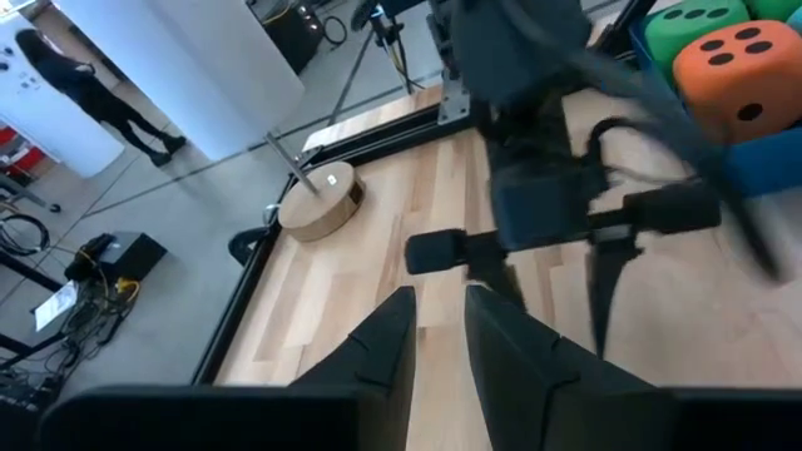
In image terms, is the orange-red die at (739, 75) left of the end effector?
No

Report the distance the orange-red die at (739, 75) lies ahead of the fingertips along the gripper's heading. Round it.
0.25 m

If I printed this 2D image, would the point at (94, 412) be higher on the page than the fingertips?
No

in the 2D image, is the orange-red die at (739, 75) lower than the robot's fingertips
No

